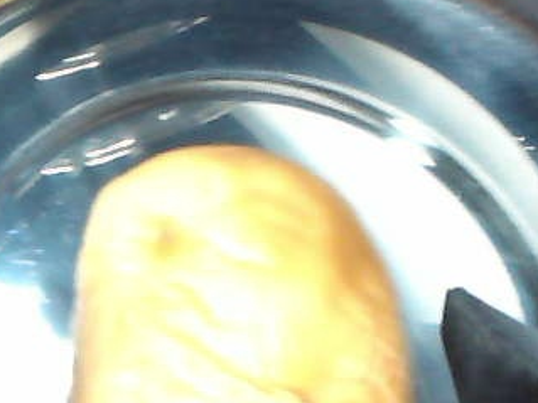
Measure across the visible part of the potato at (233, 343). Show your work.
True size: about 4.5 cm
Edge pixels: (76, 343), (403, 343)
Apparent size = 403 - 76 = 327 px
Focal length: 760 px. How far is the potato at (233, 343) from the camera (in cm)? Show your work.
Depth = focal length * true size / apparent size = 760 * 4.5 / 327 = 10.5 cm
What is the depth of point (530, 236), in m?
0.145
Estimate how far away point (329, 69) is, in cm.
15.5
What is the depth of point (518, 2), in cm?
13.2
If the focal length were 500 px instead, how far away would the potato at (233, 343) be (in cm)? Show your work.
Depth = focal length * true size / apparent size = 500 * 4.5 / 327 = 6.9 cm
